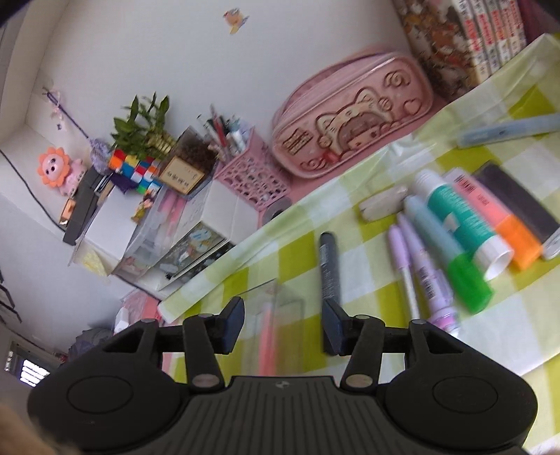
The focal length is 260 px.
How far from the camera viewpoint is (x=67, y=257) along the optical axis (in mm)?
598

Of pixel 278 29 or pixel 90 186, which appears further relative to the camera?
pixel 90 186

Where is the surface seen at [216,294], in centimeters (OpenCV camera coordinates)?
(-10.1, 7.9, 38.8)

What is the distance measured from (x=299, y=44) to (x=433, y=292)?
342 millimetres

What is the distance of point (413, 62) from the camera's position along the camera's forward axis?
8.90 inches

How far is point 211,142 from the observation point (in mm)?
368

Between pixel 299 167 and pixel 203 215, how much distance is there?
0.464ft

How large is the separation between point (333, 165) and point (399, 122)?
108mm

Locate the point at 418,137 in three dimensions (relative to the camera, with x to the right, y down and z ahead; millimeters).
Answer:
(150, -115, 241)

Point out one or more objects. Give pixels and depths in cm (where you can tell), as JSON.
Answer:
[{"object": "box", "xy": [280, 298]}, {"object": "pink highlighter", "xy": [266, 336]}, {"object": "black marker", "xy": [329, 266], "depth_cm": 24.8}]

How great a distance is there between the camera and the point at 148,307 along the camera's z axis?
637mm

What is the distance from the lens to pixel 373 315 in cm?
20.3

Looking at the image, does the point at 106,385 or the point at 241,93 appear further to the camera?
the point at 241,93

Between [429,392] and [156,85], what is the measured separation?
44.7 centimetres

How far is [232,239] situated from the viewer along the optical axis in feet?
1.151

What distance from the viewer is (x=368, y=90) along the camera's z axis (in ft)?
0.833

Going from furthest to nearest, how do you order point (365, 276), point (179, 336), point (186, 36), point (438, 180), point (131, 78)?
point (131, 78) → point (186, 36) → point (365, 276) → point (438, 180) → point (179, 336)

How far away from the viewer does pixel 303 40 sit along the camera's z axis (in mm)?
278
